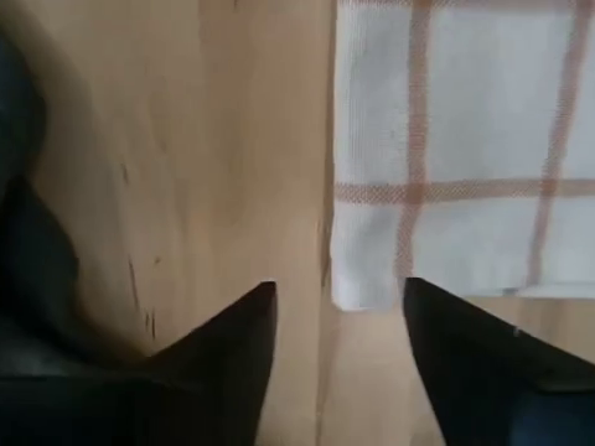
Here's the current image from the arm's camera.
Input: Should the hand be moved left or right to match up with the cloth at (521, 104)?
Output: Right.
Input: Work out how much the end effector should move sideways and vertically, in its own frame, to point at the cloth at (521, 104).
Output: 2.5 inches to the right, then 1.9 inches up.
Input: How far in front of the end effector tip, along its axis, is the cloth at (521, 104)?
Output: 2.1 inches.
